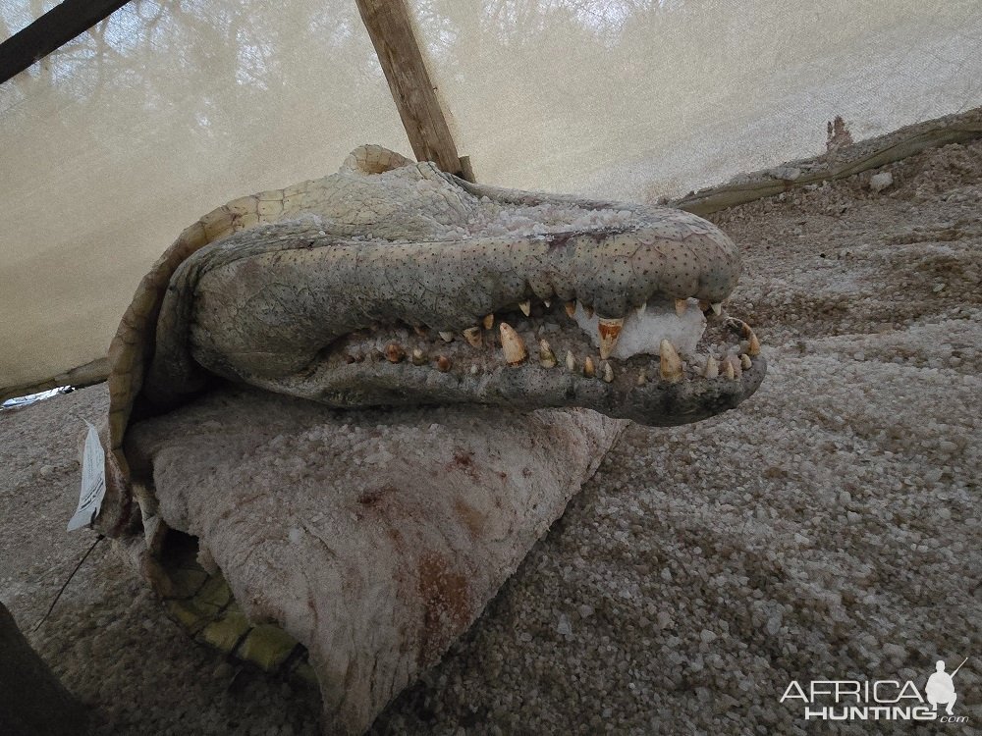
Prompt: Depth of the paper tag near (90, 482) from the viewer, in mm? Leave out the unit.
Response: 680

